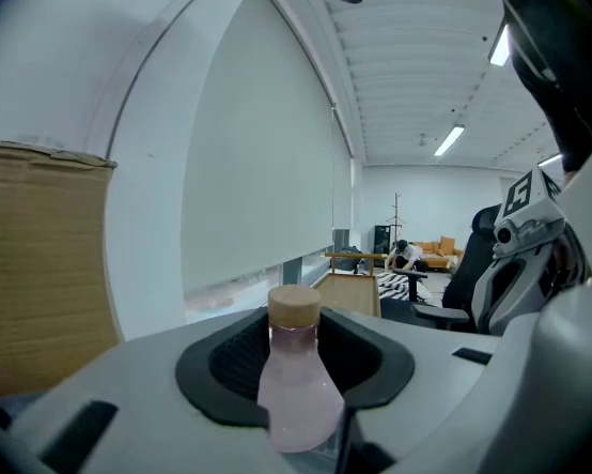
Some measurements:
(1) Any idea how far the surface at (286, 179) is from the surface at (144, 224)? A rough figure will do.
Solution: 76cm
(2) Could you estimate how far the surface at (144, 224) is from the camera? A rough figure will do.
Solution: 14cm
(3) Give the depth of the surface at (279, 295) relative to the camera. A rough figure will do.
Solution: 10cm
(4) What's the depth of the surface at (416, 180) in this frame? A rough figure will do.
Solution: 348cm
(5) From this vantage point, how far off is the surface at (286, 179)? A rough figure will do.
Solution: 83cm
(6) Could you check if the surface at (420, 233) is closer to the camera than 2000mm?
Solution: no
